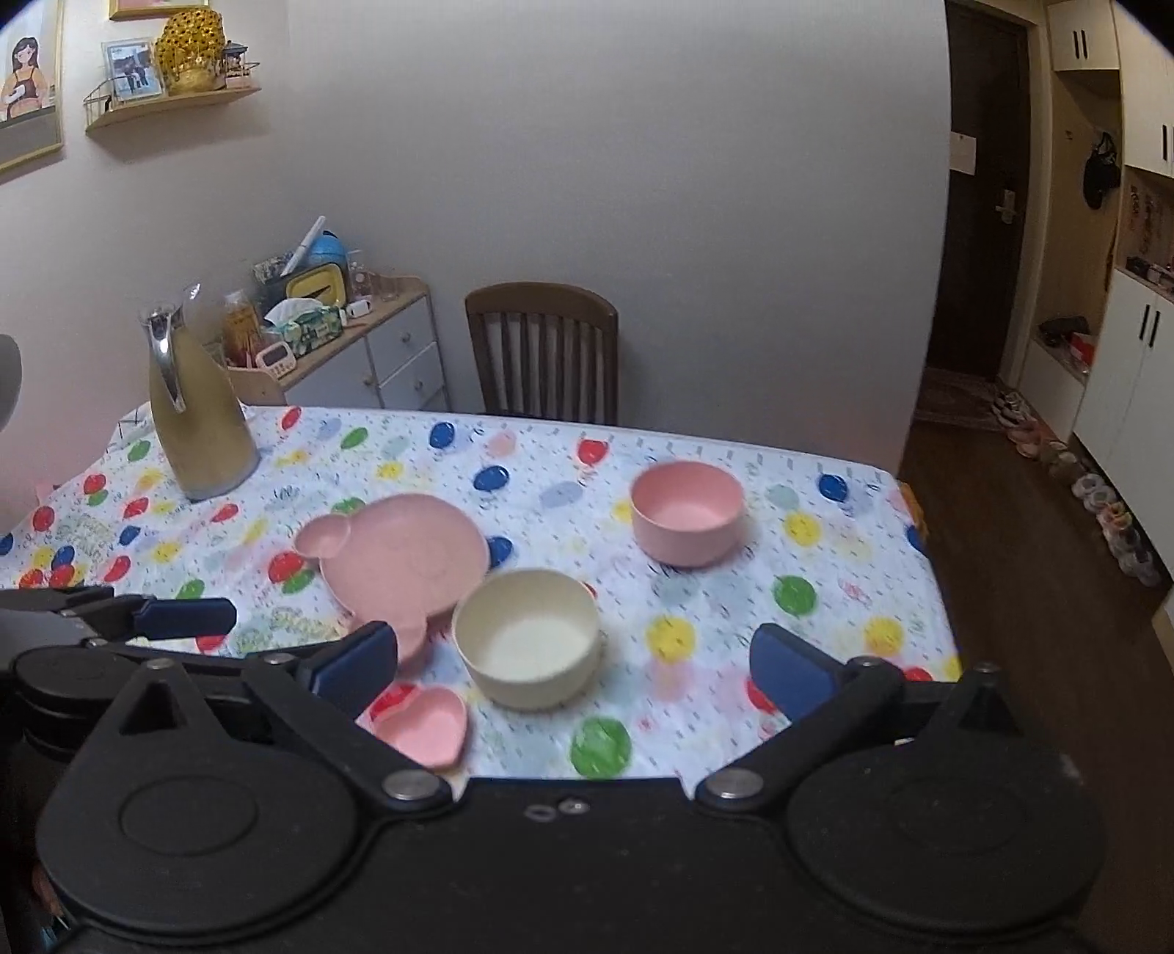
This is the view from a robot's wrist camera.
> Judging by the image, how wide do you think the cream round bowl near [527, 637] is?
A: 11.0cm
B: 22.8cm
A
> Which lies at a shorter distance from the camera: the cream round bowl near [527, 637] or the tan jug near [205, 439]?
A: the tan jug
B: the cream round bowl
B
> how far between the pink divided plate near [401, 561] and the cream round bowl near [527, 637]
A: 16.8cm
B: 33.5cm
A
